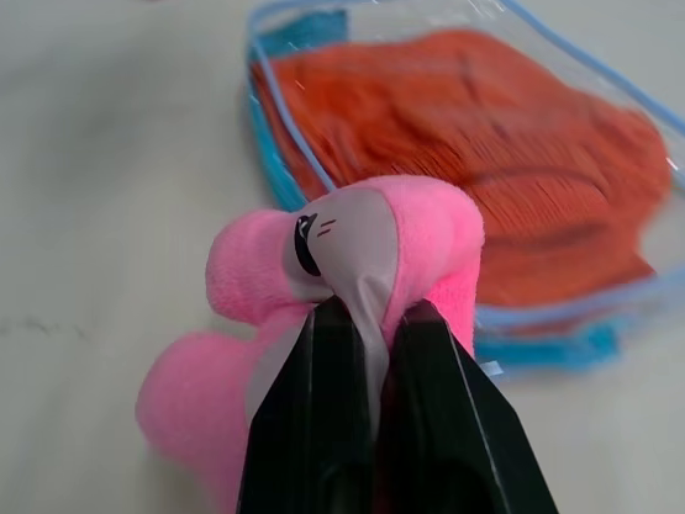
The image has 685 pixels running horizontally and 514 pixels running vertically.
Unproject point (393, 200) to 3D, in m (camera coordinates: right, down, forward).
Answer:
(0.009, -0.010, 0.087)

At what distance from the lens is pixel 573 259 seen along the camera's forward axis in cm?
18.4

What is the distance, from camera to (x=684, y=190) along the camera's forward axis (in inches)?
9.03

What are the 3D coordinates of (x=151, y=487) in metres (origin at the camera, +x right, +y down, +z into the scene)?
(-0.059, 0.071, 0.147)

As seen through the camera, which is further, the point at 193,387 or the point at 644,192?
the point at 644,192

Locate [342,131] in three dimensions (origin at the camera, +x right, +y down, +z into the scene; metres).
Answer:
(0.000, -0.059, 0.229)

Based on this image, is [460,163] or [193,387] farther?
[460,163]

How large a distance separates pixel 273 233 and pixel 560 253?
0.400ft

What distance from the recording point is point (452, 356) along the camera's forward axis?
2.66 inches

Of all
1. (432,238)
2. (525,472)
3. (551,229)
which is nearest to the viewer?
(525,472)

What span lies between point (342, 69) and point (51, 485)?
0.724 ft

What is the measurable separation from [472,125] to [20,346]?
0.21 meters

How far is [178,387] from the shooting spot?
11.0 cm

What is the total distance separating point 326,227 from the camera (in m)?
0.09

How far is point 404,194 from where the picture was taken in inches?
3.57

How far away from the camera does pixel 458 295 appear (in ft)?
0.31

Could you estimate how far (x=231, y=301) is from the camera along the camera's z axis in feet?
0.41

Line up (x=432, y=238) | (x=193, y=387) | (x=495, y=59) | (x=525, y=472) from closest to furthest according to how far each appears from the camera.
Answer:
(x=525, y=472), (x=432, y=238), (x=193, y=387), (x=495, y=59)

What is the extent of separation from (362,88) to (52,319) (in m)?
0.18

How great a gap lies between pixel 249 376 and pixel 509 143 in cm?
16.9

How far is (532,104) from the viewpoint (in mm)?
239

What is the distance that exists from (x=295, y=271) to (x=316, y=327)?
0.04 meters

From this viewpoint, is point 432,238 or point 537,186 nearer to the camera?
point 432,238
